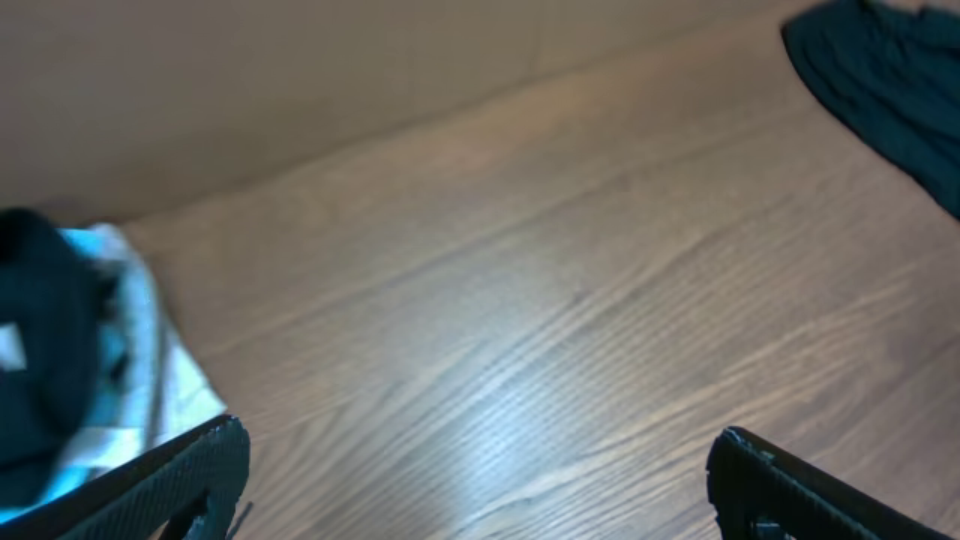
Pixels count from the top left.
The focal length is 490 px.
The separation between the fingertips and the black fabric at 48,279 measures 34.6 cm.
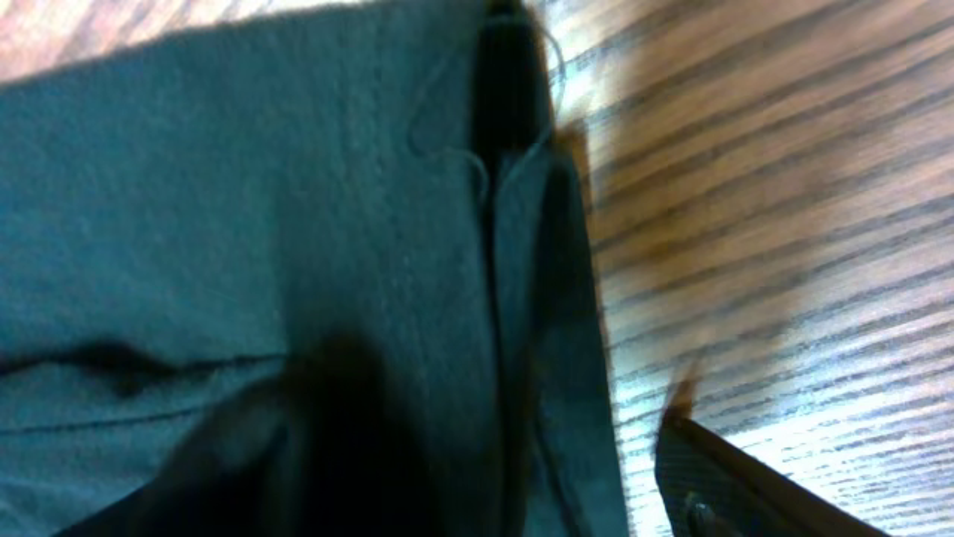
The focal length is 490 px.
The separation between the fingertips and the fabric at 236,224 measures 6.0 cm.
